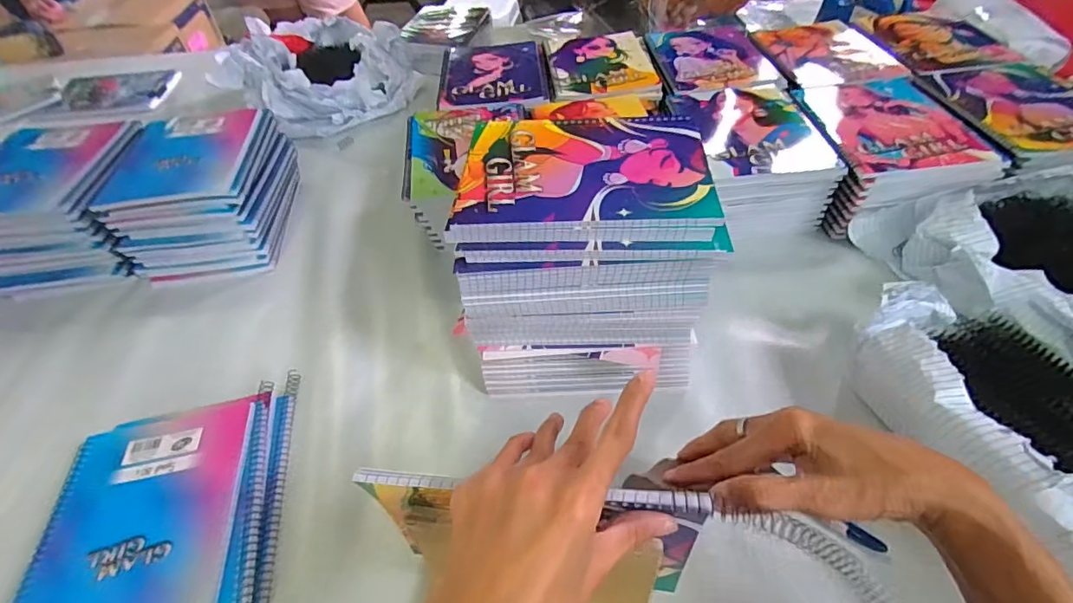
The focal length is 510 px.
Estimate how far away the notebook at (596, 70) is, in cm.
76.7
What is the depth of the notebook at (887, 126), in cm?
60.8
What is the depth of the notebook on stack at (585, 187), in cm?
41.5
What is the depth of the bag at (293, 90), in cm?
92.1
